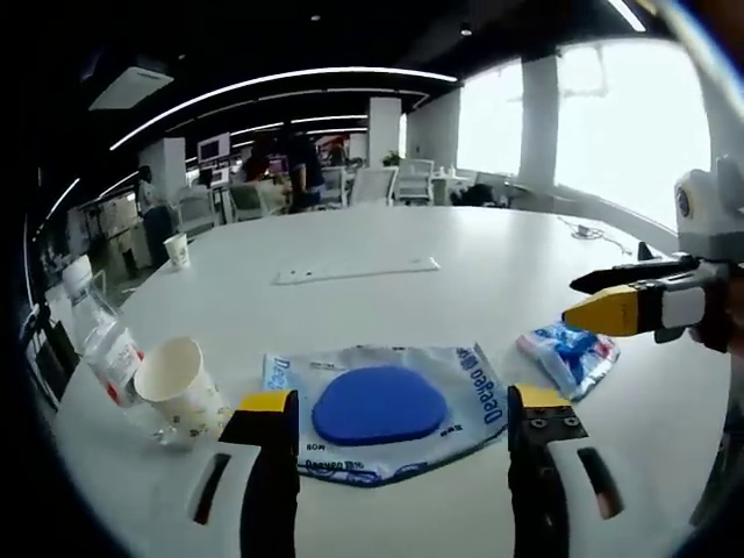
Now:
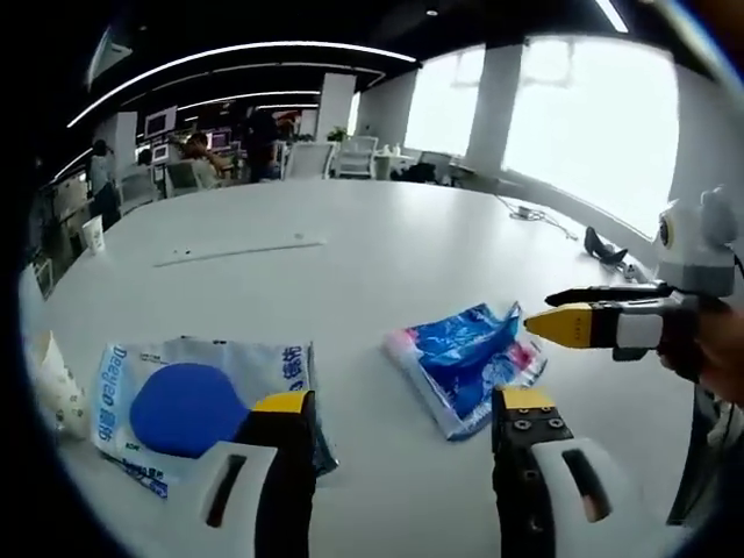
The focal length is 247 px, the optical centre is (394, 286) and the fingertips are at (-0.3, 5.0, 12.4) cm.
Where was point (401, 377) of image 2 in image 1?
[536, 367]
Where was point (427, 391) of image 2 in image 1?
[557, 374]
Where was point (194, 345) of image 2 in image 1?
[372, 352]
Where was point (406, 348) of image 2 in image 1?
[537, 344]
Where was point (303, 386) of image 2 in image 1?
[483, 373]
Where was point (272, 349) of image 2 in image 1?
[445, 350]
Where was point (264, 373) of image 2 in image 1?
[447, 368]
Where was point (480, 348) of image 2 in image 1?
[580, 342]
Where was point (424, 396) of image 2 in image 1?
[556, 380]
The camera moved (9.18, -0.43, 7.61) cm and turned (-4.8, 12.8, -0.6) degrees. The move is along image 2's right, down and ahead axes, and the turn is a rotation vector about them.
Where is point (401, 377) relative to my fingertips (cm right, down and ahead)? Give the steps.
Same point in image 1: (536, 367)
Lens distortion: too large to triangulate
Estimated depth ~ 18.6 cm
Right of the camera ~ 0.5 cm
Down from the camera ~ 7.2 cm
From the fingertips = (right, down, depth) - fingertips = (0.5, 7.2, 18.6) - (-0.3, 5.0, 12.4) = (0.8, 2.2, 6.2) cm
Would closing now pinch that exact spot? no
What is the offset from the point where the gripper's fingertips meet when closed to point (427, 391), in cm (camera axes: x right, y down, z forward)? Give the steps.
Same point in image 1: (557, 374)
Lens distortion: too large to triangulate
Estimated depth ~ 16.5 cm
Right of the camera ~ 2.3 cm
Down from the camera ~ 7.5 cm
From the fingertips = (right, down, depth) - fingertips = (2.3, 7.5, 16.5) - (-0.3, 5.0, 12.4) = (2.6, 2.5, 4.1) cm
Would closing now pinch that exact spot? no
